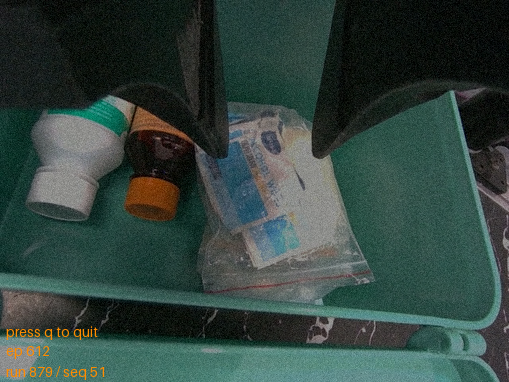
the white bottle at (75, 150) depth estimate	6.0 inches
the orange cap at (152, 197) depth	6.6 inches
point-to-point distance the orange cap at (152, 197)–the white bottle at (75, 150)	1.7 inches
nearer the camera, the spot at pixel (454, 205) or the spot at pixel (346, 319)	the spot at pixel (454, 205)
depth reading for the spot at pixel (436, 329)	4.2 inches
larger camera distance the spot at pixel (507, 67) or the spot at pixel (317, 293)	the spot at pixel (317, 293)
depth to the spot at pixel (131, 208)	6.8 inches
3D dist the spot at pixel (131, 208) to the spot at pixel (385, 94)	5.7 inches
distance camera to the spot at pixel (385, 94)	2.9 inches
